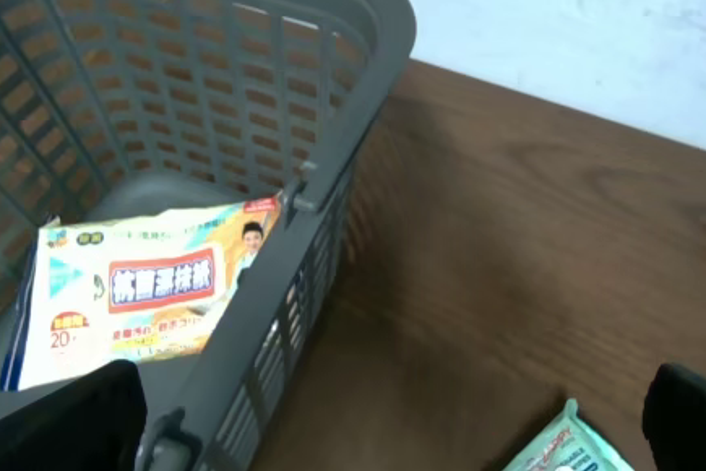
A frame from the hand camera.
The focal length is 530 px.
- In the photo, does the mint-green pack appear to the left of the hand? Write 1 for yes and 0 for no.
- 0
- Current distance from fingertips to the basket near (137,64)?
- 391 millimetres
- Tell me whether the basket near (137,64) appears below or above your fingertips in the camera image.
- above
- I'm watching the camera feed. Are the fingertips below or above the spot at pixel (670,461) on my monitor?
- above
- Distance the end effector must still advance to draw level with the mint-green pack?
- 186 millimetres
